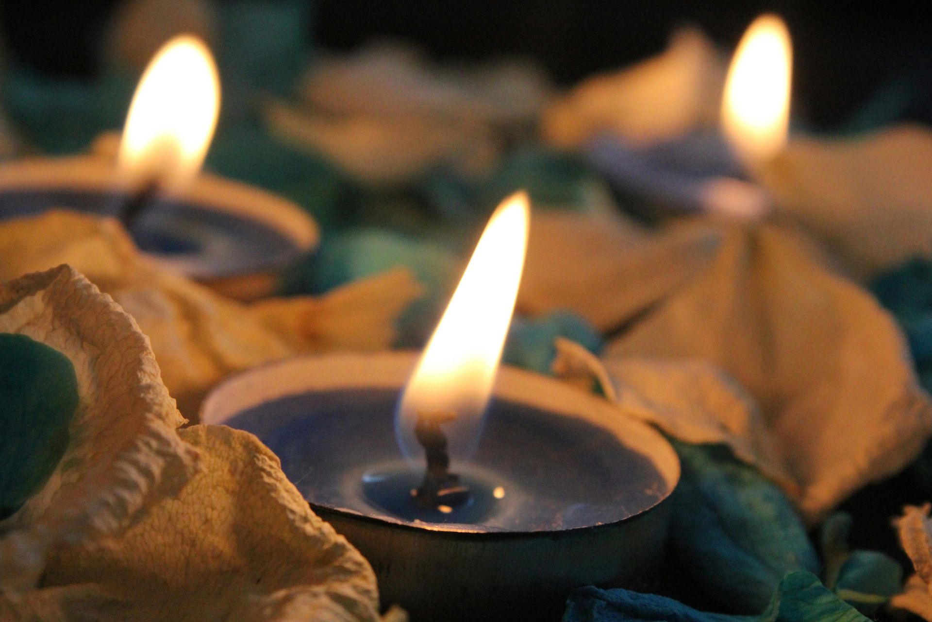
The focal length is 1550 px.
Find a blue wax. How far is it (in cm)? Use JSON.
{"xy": [498, 475], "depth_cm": 12.6}
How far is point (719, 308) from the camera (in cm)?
15.1
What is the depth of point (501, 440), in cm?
13.1
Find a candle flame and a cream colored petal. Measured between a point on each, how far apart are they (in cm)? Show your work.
Candle flame: at (470, 336), depth: about 12.2 cm
Cream colored petal: at (682, 403), depth: about 13.1 cm
Difference in the image plane: about 1.9 cm
Depth difference = 13.1 - 12.2 = 0.9 cm
Straight-line distance = sqrt(difference in the image plane^2 + depth difference^2) = sqrt(1.9^2 + 0.9^2) = 2.1 cm
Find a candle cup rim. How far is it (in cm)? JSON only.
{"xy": [378, 362], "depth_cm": 13.4}
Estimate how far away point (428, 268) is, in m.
0.17
